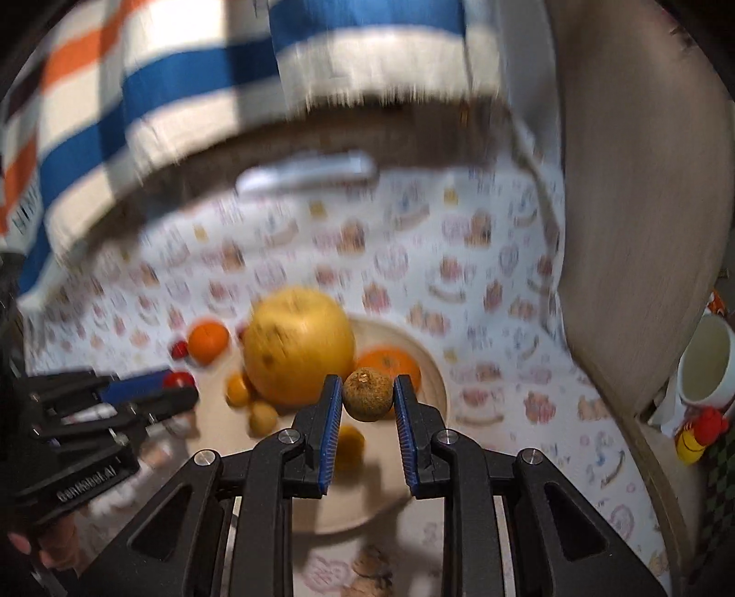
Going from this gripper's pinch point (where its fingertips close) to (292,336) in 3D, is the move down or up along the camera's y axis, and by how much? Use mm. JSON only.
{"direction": "up", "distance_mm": 20}

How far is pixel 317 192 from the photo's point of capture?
24.4 centimetres

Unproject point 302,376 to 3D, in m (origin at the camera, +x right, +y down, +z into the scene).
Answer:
(-0.042, 0.043, 0.175)

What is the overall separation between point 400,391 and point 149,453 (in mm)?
235

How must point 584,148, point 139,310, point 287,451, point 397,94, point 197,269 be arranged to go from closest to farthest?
point 287,451 < point 397,94 < point 584,148 < point 197,269 < point 139,310

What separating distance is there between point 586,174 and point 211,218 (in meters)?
0.382

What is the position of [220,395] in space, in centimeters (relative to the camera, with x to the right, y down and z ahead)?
(-12.5, 7.3, 20.9)

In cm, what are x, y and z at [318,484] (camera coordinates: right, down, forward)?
(-1.3, 4.6, 6.3)

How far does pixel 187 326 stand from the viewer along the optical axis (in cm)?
31.1

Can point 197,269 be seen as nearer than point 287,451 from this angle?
No

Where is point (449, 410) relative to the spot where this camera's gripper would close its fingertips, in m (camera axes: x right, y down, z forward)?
(0.051, 0.028, 0.037)

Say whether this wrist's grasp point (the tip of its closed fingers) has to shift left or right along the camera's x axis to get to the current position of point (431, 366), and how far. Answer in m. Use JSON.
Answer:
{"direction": "right", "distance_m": 0.047}

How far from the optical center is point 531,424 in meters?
0.182

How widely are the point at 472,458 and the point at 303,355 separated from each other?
0.419ft

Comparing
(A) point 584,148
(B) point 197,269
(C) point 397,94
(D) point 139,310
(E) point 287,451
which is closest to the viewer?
(E) point 287,451

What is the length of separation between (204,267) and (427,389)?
265 millimetres

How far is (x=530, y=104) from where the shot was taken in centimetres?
22.8

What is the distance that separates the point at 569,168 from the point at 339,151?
278mm

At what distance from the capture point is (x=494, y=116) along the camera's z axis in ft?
0.790

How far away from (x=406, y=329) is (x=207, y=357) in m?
0.210

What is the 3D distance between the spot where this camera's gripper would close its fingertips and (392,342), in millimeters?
113

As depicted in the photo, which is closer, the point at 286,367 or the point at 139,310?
the point at 286,367

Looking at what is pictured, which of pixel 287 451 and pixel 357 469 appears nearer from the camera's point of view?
pixel 287 451

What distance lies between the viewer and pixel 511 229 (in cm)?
26.1

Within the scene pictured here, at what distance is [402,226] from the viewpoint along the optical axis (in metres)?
0.272

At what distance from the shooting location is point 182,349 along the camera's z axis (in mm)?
261

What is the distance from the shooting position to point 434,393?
0.190 metres
